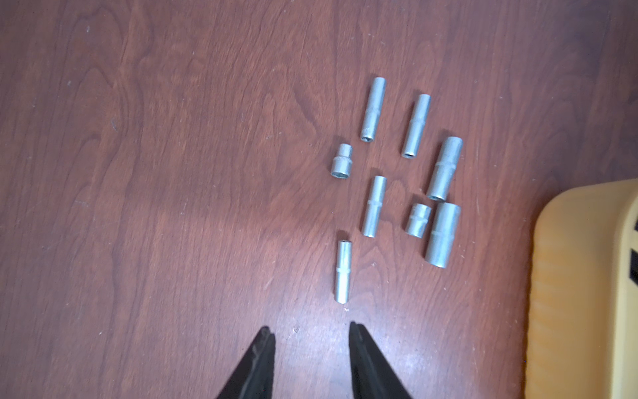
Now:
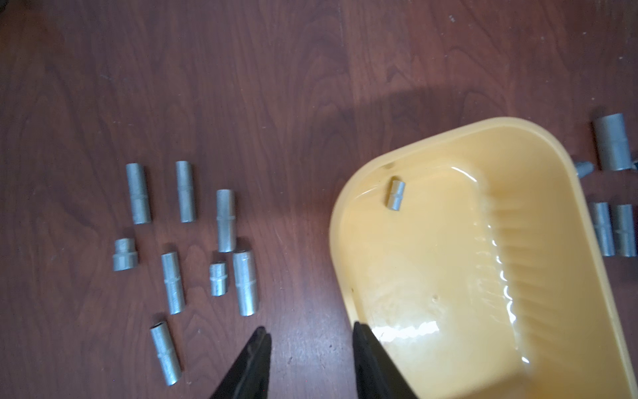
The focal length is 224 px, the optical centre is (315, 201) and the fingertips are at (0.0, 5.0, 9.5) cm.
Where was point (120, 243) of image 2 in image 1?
[345, 148]
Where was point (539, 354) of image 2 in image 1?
out of view
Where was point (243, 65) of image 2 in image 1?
[502, 31]
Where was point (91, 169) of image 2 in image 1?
[332, 69]
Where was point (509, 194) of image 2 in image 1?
out of view
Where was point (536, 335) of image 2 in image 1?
out of view
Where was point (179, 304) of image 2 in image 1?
[374, 229]
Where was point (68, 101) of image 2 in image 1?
out of view
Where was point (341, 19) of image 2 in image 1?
[606, 26]
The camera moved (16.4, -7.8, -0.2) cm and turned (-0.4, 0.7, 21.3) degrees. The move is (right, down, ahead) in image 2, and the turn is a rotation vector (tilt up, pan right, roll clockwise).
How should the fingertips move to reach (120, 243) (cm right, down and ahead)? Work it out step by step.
In image 1: (345, 148)
Lens distortion: small
With the camera's turn undone = (345, 148) rotated by (0.4, -0.7, -21.3) degrees = (321, 140)
Disparity in x = 321 - 120 = 201 px
Pixels from centre = 321 - 315 = 6 px
Depth = (focal length · move right - pixels from centre · move ahead) / disparity = (224 · 16.4 - 6 · (-0.2)) / 201 = (3673.6 - (-1.2)) / 201 = 3674.8 / 201 = 18.3 cm
Right of the camera ≈ -16.0 cm
Down from the camera ≈ 3.2 cm
From the fingertips = (right, down, depth) - fingertips = (-16.0, 3.2, 18.3) - (0.0, 5.0, 9.5) = (-16.0, -1.8, 8.8) cm
Would closing now pinch that exact spot? no
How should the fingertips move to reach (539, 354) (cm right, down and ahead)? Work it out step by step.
In image 1: out of view, so can't triangulate
Depth by eye ≈ 19.7 cm
Right of the camera ≈ 19.8 cm
Down from the camera ≈ 12.7 cm
From the fingertips = (right, down, depth) - fingertips = (19.8, 12.7, 19.7) - (0.0, 5.0, 9.5) = (19.8, 7.7, 10.2) cm
Would closing now pinch that exact spot? no
